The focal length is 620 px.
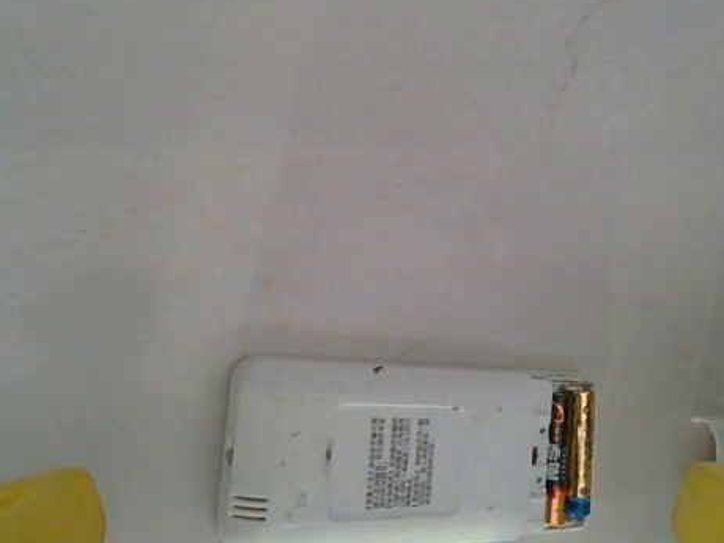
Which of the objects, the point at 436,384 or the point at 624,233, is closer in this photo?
the point at 436,384

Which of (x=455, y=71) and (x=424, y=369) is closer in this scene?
(x=424, y=369)

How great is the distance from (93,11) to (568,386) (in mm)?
185

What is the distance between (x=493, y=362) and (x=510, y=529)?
5.3 centimetres

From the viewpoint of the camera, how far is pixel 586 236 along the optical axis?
0.751ft

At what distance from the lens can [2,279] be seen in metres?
0.16

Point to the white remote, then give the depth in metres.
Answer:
[376,460], 0.173 metres

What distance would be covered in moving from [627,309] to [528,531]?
92 millimetres

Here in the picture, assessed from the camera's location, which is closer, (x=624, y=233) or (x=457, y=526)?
(x=457, y=526)

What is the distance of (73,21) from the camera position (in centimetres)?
16.6

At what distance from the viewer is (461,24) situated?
0.21 meters

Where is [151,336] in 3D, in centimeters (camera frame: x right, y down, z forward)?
(-5.7, 1.8, 16.9)

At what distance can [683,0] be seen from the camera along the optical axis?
0.841 ft

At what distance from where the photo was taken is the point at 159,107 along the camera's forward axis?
17.3cm

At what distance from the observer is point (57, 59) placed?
164 millimetres

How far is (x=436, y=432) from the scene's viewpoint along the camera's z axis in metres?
0.18

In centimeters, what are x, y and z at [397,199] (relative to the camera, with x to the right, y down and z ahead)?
(1.2, -2.3, 20.0)

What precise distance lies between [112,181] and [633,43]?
20.4 cm
